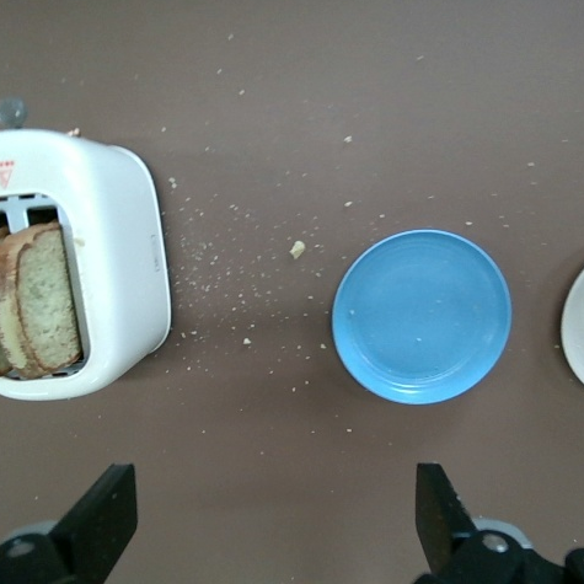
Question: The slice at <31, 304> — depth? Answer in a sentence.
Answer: The range from the camera to the slice at <31, 304> is 33 centimetres.

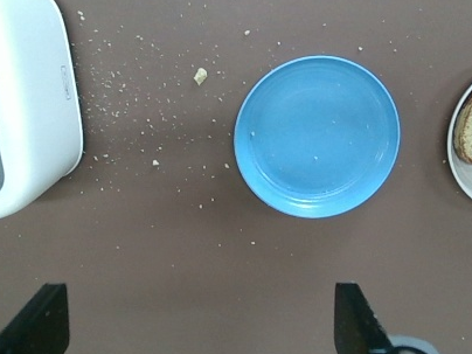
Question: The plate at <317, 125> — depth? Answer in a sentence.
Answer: The range from the camera to the plate at <317, 125> is 55 centimetres.

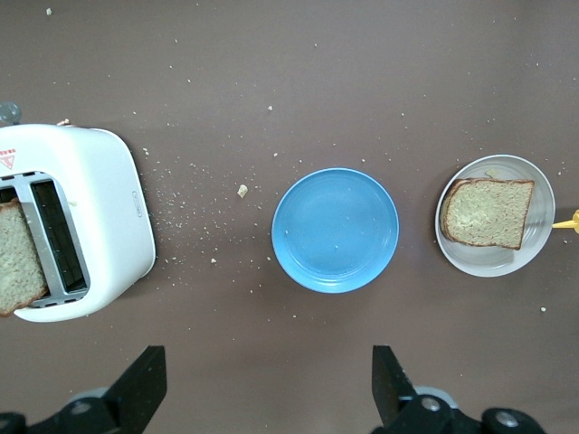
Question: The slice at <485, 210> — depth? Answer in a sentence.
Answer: The range from the camera to the slice at <485, 210> is 55 centimetres.

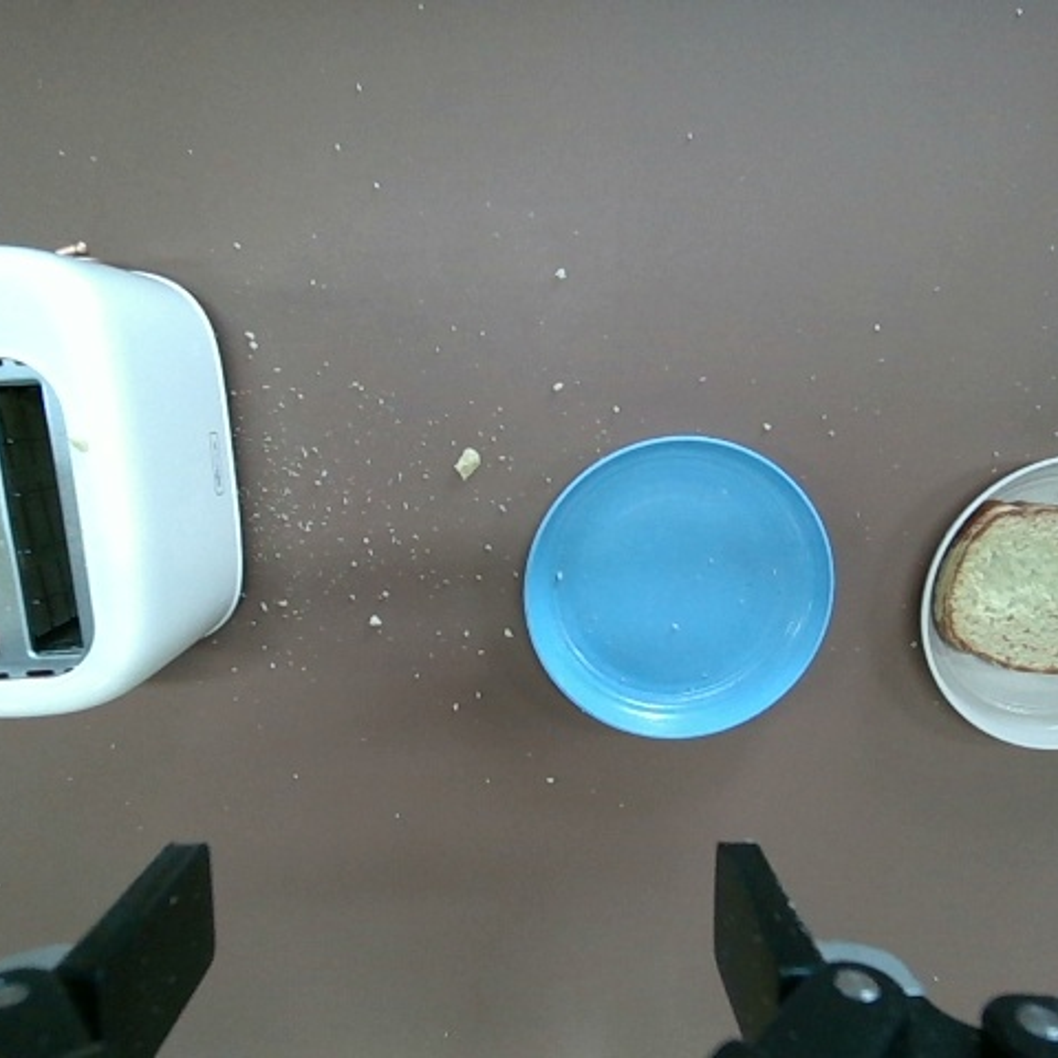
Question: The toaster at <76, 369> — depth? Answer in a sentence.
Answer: The range from the camera to the toaster at <76, 369> is 38 centimetres.

